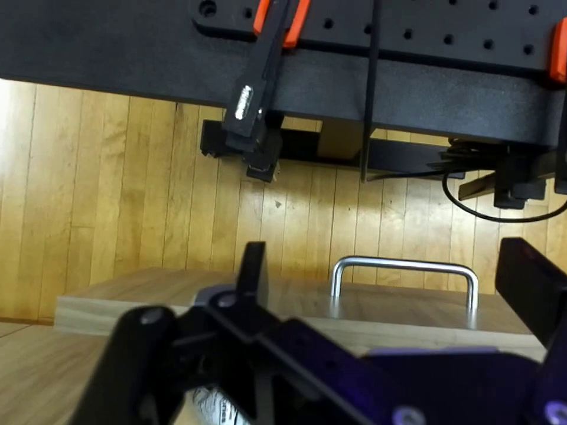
**So is the point at (328, 202) further from the camera than 58 cm, would you say?**
yes

**Depth of the point at (467, 404) from the viewer? (in centimetres) Round it.**
8 cm

**How far does the point at (295, 128) lie from the point of view of this shot? (in centimetres) Round it.**
105 cm

**Any idea how far the point at (469, 324) is from the point at (238, 313)? (in centimetres) Round it.**
20 cm

**Which one is closer to the lens, the point at (238, 313) or the point at (230, 173), in this image?**
the point at (238, 313)

**Is the distance from the camera to the point at (474, 390) smaller than the distance from the camera to the point at (469, 324)?**
yes

